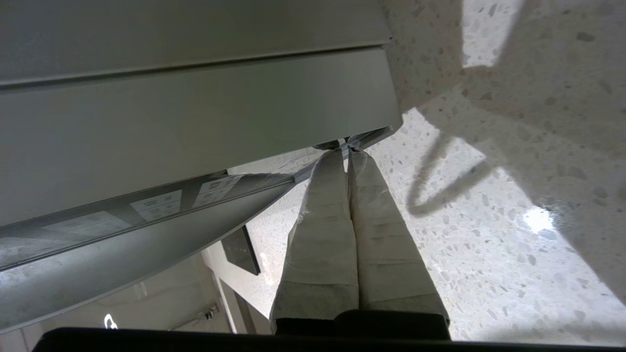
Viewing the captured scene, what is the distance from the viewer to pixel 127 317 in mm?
1516

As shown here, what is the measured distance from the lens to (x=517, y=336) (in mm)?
152

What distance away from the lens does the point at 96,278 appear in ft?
0.487

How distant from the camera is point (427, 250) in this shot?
0.191 m

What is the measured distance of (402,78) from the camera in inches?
6.57

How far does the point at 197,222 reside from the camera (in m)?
0.171
